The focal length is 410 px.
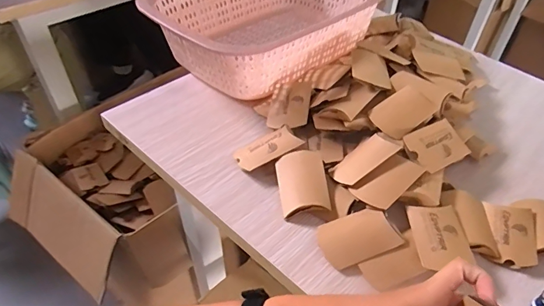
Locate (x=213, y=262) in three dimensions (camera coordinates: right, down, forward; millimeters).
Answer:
(-121, 232, 851)

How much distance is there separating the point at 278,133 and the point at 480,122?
307mm

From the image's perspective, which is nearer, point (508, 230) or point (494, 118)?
point (508, 230)

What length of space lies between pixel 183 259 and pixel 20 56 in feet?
2.789

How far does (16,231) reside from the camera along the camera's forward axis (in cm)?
131.3

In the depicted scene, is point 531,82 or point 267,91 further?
point 531,82

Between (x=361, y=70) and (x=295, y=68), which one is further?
(x=295, y=68)

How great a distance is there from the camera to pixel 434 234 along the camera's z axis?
417 millimetres

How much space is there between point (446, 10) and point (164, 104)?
2023mm

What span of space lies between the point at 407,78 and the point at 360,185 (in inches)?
7.76

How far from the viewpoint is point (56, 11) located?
95.7 centimetres

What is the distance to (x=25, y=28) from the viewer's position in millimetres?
935

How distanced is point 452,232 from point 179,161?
340 mm

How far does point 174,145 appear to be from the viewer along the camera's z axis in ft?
1.831

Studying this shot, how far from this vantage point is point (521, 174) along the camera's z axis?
1.708ft

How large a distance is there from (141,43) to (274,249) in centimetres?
153.5

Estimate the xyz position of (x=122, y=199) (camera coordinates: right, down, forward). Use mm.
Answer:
(-317, 103, 893)

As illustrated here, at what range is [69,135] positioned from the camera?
98.6 centimetres

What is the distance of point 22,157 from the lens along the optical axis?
91.9cm

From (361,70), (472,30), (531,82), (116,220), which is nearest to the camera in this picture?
(361,70)

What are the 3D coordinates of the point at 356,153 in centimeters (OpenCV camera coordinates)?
(10.8, 0.1, 50.6)

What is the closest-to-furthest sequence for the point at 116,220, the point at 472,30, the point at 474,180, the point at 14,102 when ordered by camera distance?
1. the point at 474,180
2. the point at 116,220
3. the point at 472,30
4. the point at 14,102

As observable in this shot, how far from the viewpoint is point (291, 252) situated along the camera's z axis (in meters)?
0.437
